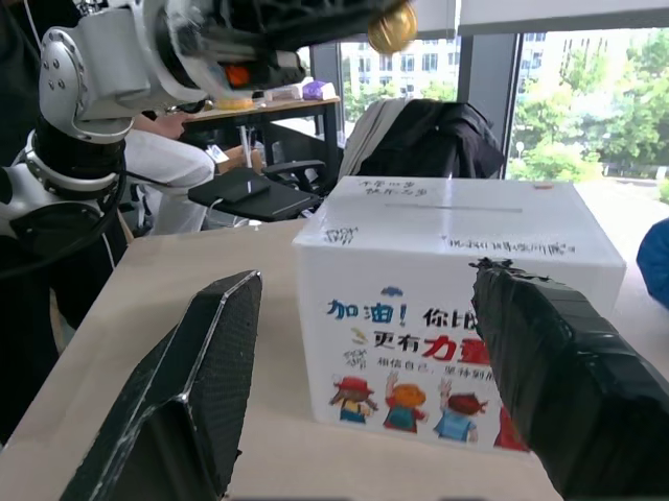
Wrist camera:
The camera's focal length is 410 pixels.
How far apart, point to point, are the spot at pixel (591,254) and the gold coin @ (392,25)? Approx. 142mm.
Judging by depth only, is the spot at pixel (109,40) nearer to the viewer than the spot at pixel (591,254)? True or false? False.
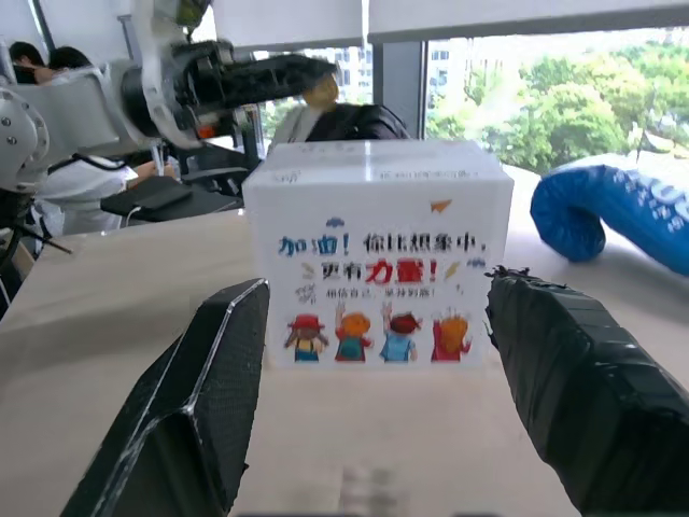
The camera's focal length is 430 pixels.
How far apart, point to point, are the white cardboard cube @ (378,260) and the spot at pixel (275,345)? Approx. 99mm.
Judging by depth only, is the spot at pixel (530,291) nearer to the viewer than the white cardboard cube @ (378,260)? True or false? True.
